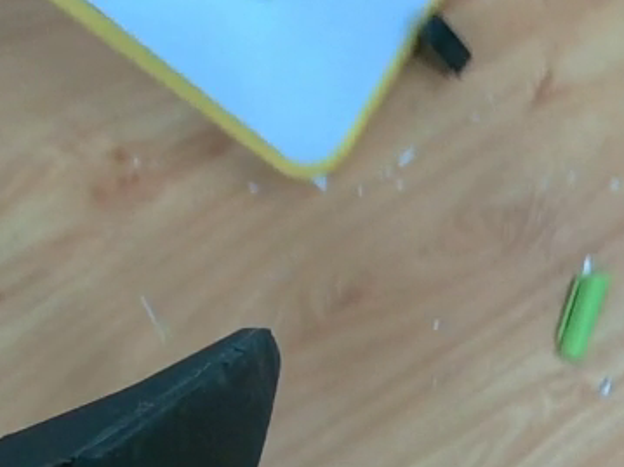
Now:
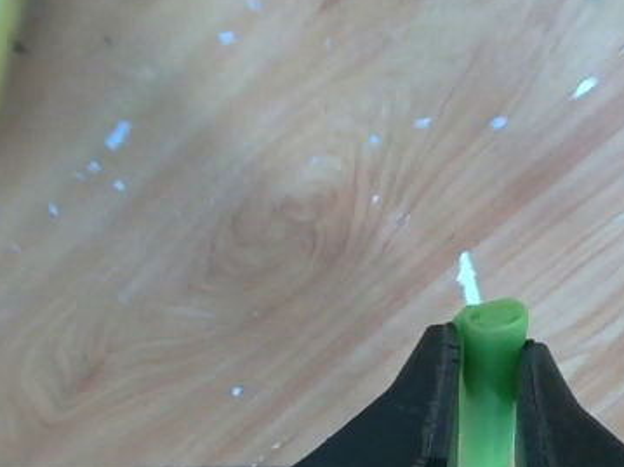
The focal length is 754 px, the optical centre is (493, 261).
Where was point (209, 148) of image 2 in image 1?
[453, 172]
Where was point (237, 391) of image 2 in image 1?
[437, 324]
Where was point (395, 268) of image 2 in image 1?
[545, 260]
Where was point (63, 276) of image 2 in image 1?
[355, 231]
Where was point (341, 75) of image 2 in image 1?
[531, 144]
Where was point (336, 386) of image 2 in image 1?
[498, 333]
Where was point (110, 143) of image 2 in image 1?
[401, 161]
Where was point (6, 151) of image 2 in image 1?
[345, 156]
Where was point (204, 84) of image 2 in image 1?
[458, 137]
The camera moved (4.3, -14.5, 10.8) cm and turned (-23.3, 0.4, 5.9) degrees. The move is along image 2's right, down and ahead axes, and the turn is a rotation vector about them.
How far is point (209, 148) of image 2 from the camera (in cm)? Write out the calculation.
In image 1: (453, 172)
Lens distortion: small
Without the rotation = (453, 172) rotated by (23.3, -0.4, -5.9) degrees = (414, -168)
Parallax in y = -168 - 148 = -316 px
Pixels from centre = -168 - 261 = -429 px
Depth = (focal length * move down - pixels from centre * move ahead) / parallax = (754 * (-14.5) - (-429) * 10.8) / (-316) = (-10933 - (-4633.2)) / (-316) = -6299.8 / (-316) = 19.9 cm
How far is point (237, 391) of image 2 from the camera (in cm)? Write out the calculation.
In image 1: (437, 324)
Lens distortion: small
Without the rotation = (437, 324) rotated by (23.3, -0.4, -5.9) degrees = (419, 15)
Parallax in y = 15 - 391 = -376 px
Pixels from centre = 15 - 261 = -246 px
Depth = (focal length * move down - pixels from centre * move ahead) / parallax = (754 * (-14.5) - (-246) * 10.8) / (-376) = (-10933 - (-2656.8)) / (-376) = -8276.2 / (-376) = 22.0 cm
